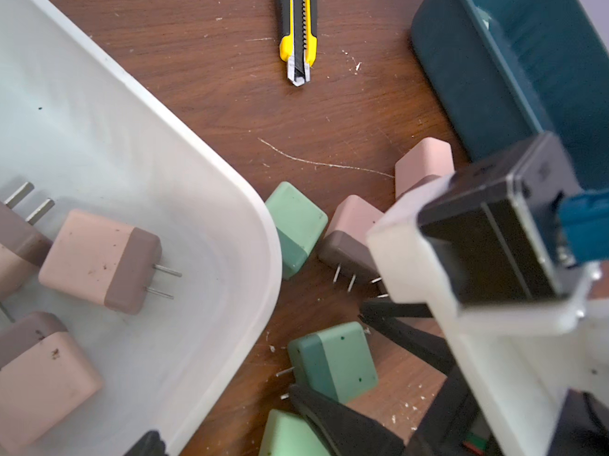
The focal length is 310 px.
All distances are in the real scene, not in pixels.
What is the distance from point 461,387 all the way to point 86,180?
0.722ft

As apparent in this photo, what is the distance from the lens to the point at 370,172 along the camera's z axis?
27.5 centimetres

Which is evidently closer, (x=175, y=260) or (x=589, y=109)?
(x=175, y=260)

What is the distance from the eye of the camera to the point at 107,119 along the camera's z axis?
17.2 centimetres

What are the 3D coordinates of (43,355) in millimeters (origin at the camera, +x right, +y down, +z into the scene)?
(-119, 54, 128)

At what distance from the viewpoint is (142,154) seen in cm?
17.8

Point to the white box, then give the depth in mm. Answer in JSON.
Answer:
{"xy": [265, 247], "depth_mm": 152}

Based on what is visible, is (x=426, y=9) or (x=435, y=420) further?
(x=426, y=9)

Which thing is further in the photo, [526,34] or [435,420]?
[526,34]

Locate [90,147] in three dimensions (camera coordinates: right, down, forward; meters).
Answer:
(-0.132, -0.046, 0.187)

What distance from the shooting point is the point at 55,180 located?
175 millimetres

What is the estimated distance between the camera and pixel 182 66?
0.236 metres

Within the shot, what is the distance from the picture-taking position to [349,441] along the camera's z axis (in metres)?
0.123

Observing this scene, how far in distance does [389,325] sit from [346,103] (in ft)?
0.602

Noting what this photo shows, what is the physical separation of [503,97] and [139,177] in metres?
0.284

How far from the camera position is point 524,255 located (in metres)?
0.075

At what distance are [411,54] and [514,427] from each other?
33.3 centimetres

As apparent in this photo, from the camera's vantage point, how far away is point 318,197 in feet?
0.807
